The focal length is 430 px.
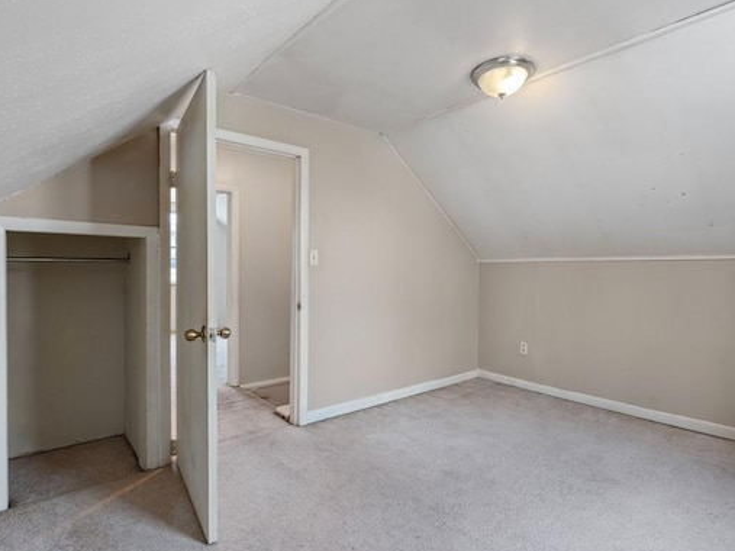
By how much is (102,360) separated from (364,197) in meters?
2.17

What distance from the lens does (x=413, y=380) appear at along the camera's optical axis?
373 centimetres

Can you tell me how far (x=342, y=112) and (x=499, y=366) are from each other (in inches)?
108

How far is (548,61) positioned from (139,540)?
9.45 ft

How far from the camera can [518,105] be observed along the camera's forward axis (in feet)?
8.71

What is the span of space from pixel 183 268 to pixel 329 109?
1520 mm

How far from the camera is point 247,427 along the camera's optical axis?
2.98 m

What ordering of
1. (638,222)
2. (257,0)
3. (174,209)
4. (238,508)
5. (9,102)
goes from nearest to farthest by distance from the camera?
1. (9,102)
2. (257,0)
3. (238,508)
4. (174,209)
5. (638,222)

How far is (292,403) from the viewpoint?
3046mm

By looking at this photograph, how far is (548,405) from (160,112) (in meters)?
3.38

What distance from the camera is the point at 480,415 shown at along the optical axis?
323 centimetres

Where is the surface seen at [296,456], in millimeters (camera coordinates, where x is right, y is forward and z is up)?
(-418, 2514, -1061)

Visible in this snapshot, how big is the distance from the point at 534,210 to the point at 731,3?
5.80 feet

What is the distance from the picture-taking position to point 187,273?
2.01 metres

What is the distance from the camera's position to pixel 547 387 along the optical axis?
12.4 ft

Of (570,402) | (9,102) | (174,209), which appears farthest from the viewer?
(570,402)

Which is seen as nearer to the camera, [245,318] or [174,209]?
[174,209]

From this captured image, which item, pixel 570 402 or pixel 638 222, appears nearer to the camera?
pixel 638 222

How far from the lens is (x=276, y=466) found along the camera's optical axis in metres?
2.39

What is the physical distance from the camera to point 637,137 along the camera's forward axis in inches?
97.0

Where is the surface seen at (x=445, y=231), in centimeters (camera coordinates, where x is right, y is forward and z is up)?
(72, 399, 41)

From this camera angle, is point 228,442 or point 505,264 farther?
point 505,264

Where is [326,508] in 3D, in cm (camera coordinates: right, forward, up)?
(-19, 196, -106)
